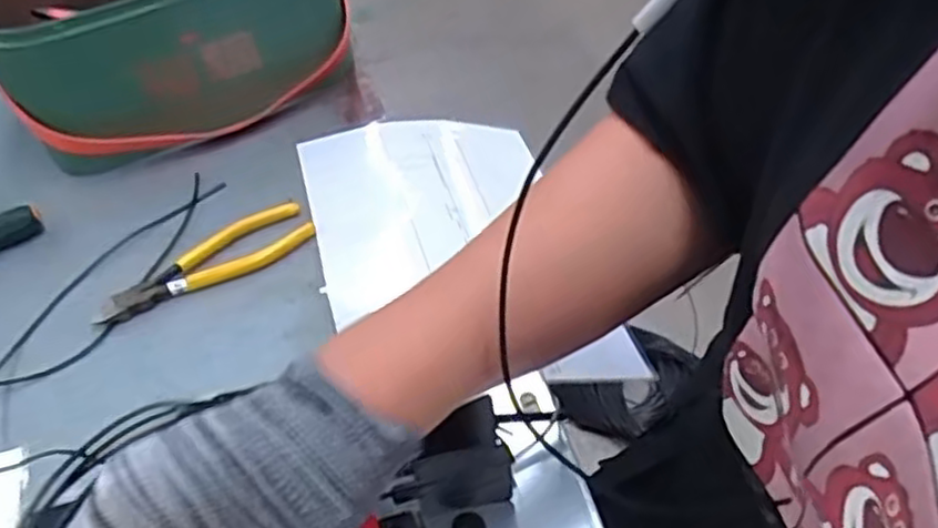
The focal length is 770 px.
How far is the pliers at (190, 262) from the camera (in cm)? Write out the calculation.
Edges: (100, 324), (308, 222)
Physical size parallel to the image plane ≈ 17.0 cm
Size in the image = √((308 - 100)² + (324 - 222)²) = 232 px
Depth = focal length × physical size / size in the image = 770 × 17.0 / 232 = 56.4 cm
